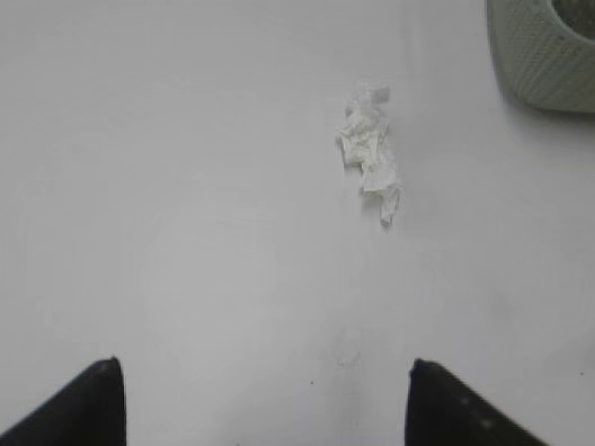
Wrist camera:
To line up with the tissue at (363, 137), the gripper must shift right.
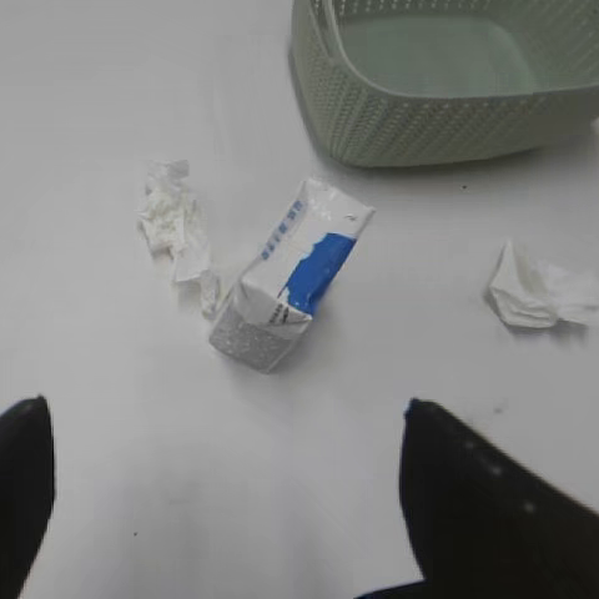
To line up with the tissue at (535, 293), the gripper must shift right.
